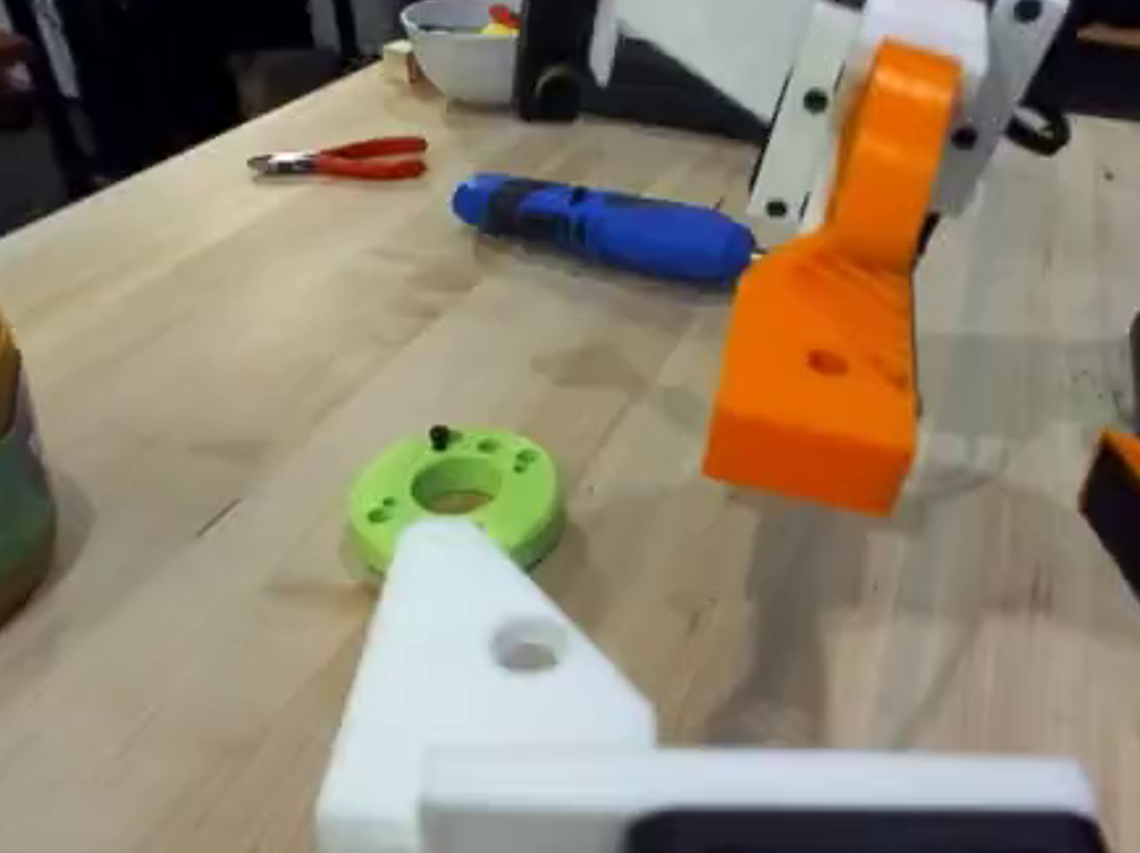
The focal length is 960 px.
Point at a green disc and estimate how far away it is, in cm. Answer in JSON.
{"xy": [466, 471], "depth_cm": 41.8}
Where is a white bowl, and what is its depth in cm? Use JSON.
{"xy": [466, 59], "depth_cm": 79.5}
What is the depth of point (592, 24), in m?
0.372
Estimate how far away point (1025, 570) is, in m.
0.400
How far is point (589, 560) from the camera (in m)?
0.397
